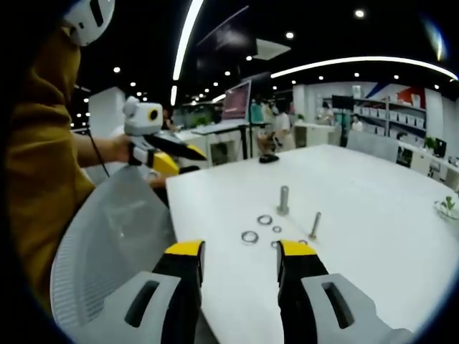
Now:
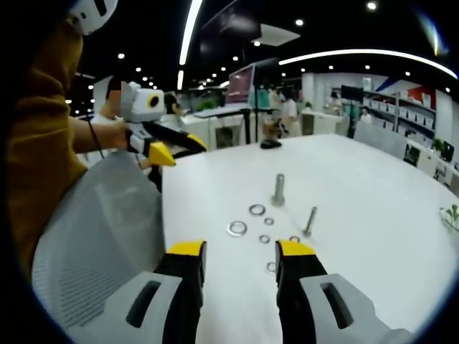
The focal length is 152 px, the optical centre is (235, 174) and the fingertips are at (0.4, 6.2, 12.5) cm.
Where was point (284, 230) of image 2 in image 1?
[291, 236]
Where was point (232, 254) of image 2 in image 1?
[246, 260]
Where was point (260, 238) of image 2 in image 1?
[271, 245]
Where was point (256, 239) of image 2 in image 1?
[267, 246]
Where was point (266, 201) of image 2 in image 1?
[272, 211]
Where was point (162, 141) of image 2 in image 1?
[165, 152]
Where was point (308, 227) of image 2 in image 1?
[313, 231]
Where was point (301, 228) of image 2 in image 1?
[307, 233]
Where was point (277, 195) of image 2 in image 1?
[282, 205]
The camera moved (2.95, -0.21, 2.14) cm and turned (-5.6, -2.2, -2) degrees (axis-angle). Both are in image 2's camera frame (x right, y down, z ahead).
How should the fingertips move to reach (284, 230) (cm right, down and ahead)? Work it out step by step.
Match in image 1: (291, 236)
Lens distortion: too large to triangulate
Depth ≈ 24.7 cm
Right of the camera ≈ 8.7 cm
Down from the camera ≈ 9.9 cm
Offset = (right, down, depth) − fingertips = (8.7, 9.9, 24.7) − (0.4, 6.2, 12.5) = (8.3, 3.7, 12.2) cm
Would closing now pinch that exact spot? no
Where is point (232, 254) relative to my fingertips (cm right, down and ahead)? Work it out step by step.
Match in image 1: (246, 260)
Lens distortion: too large to triangulate
Depth ≈ 21.3 cm
Right of the camera ≈ -0.5 cm
Down from the camera ≈ 12.3 cm
Offset = (right, down, depth) − fingertips = (-0.5, 12.3, 21.3) − (0.4, 6.2, 12.5) = (-0.9, 6.1, 8.8) cm
Would closing now pinch that exact spot? no
